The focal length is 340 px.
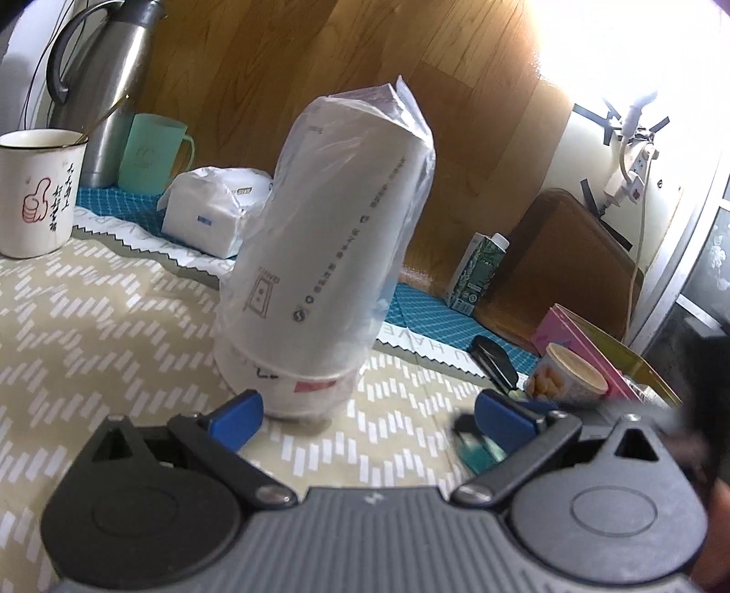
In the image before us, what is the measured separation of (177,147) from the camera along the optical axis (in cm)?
35.5

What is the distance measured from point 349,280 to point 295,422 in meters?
0.083

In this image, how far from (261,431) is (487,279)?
0.415 m

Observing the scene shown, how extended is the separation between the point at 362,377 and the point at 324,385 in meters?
0.063

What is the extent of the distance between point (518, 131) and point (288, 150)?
44.9cm

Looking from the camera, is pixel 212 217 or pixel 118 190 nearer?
pixel 212 217

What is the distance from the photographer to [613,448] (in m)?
0.067

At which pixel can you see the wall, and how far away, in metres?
(607, 69), 0.392 metres

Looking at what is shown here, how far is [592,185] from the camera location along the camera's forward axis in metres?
0.504

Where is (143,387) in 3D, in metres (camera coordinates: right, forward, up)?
(-0.115, 0.138, -0.037)

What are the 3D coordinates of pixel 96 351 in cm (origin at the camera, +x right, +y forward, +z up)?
(-14.8, 13.5, -2.0)

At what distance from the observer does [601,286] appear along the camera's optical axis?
1.832 ft

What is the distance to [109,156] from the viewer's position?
296 mm

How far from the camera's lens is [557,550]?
0.040 metres

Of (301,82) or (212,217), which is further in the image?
(301,82)

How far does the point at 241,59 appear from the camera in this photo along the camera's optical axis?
0.355 m

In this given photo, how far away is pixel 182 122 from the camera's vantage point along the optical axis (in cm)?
38.7

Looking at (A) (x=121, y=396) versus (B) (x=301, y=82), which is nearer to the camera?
(A) (x=121, y=396)
